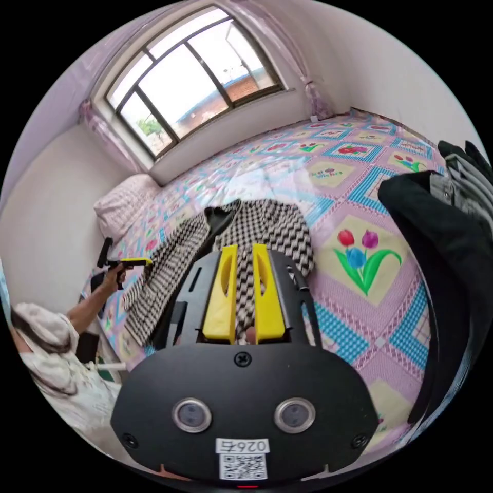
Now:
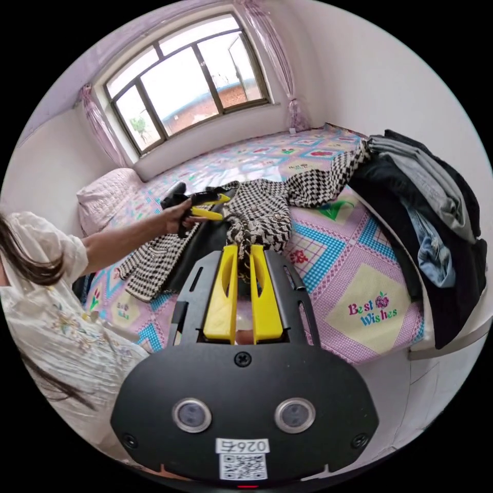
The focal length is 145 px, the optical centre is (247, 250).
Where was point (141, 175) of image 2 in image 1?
[158, 180]
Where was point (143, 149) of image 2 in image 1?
[156, 154]
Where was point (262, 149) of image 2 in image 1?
[277, 146]
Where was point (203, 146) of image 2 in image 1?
[216, 145]
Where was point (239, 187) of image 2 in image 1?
[241, 208]
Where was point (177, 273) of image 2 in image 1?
[165, 329]
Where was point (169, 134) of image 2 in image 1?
[180, 136]
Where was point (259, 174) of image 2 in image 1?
[268, 186]
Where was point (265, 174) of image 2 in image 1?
[276, 186]
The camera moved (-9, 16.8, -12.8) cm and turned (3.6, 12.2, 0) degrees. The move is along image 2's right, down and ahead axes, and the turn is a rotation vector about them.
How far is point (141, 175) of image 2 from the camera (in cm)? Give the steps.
Match in image 1: (158, 180)
Lens distortion: too large to triangulate
Depth ≈ 153.6 cm
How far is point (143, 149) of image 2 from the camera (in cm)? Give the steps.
Match in image 1: (156, 154)
Lens distortion: too large to triangulate
Depth ≈ 142.1 cm
